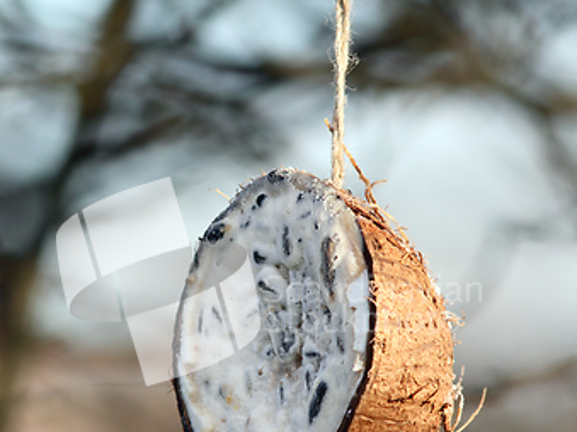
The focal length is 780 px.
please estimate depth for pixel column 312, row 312 244mm, roughly.
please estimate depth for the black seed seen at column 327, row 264 It's about 234mm away.
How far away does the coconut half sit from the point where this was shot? The camera is 241mm from the coconut half.
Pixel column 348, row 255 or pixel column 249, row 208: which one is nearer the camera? It looks like pixel column 348, row 255 is nearer.
